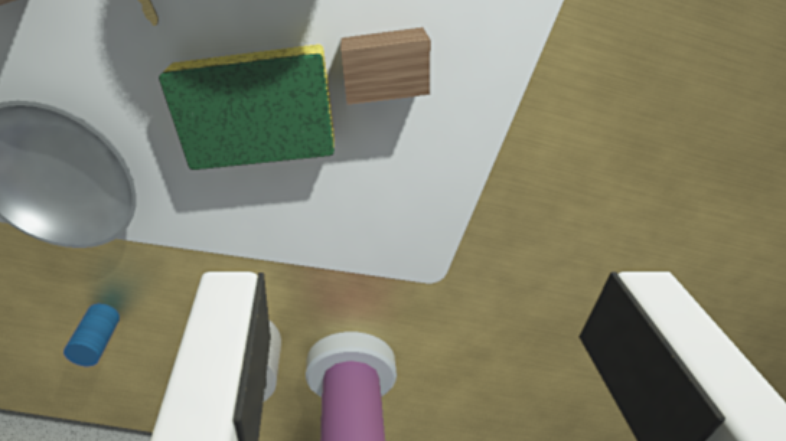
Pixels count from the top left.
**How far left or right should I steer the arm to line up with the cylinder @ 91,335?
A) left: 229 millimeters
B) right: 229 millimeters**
A)

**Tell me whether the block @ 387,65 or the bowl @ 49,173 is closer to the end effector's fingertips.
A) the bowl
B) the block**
B)

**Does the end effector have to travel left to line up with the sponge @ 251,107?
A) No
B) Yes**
B)

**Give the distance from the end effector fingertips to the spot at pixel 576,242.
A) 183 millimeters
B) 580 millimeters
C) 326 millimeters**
C)

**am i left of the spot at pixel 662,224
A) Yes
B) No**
A)

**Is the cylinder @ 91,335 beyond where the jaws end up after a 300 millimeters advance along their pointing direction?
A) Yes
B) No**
B)

